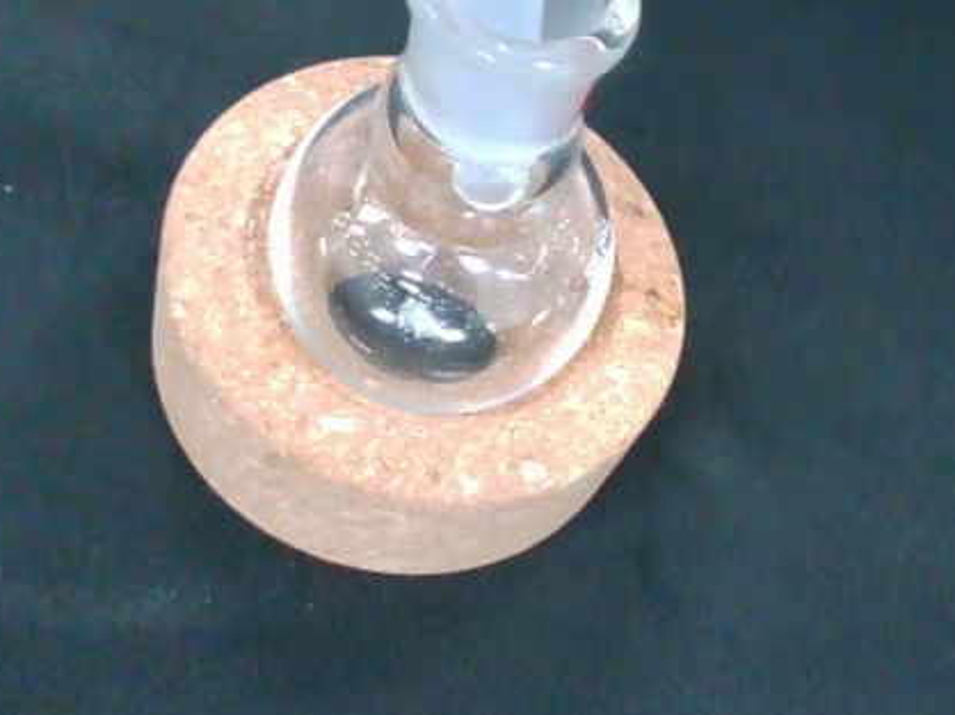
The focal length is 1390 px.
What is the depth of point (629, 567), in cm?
22.6
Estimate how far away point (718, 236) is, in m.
0.267
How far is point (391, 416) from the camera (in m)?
0.192
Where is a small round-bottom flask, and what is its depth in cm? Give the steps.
Location: (442, 227)
Opposite edges: (306, 138), (590, 168)
Apparent span = √((590 - 306)² + (168 - 138)²) = 286 px
Physical span ≈ 4.1 cm
Depth = focal length · physical span / apparent span = 1390 · 4.1 / 286 = 19.9 cm
